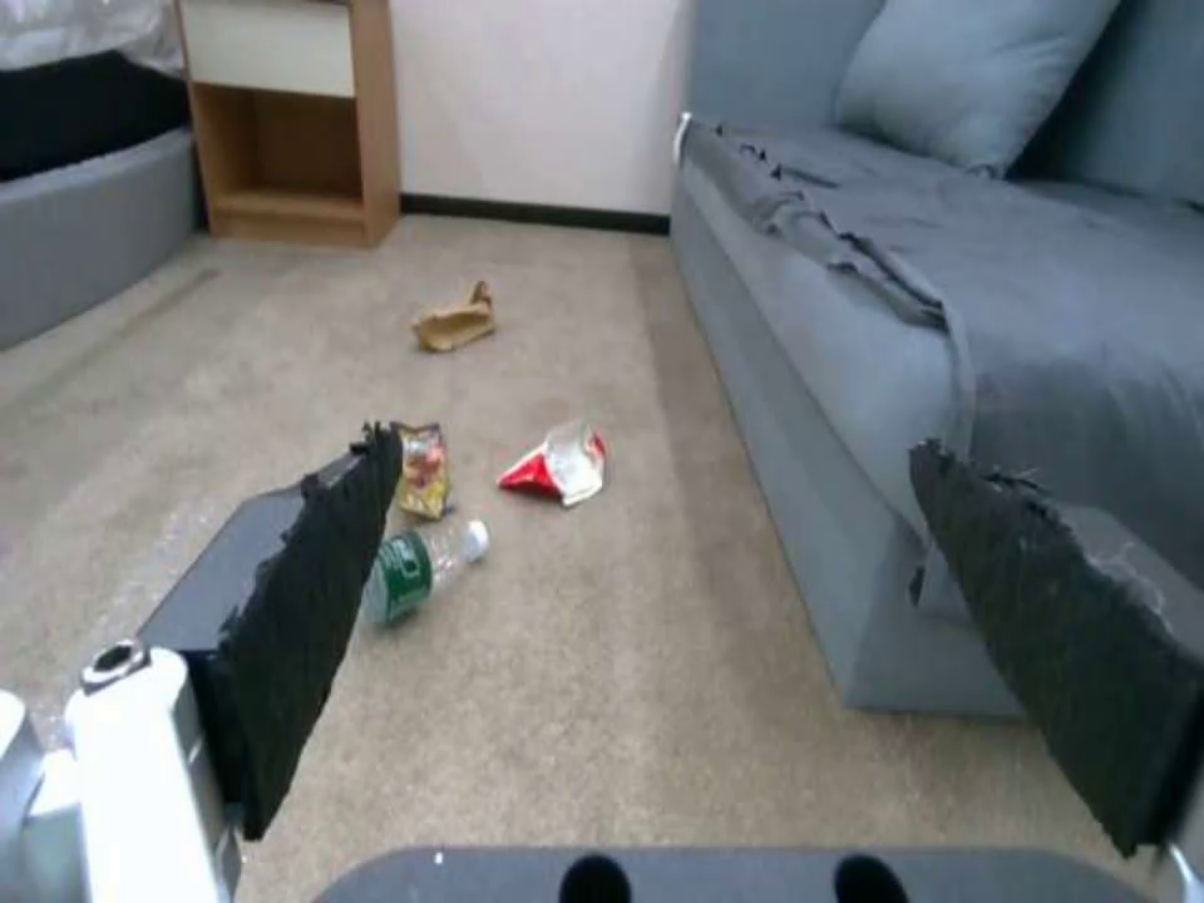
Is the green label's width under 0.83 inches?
No
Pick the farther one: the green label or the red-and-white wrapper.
The red-and-white wrapper
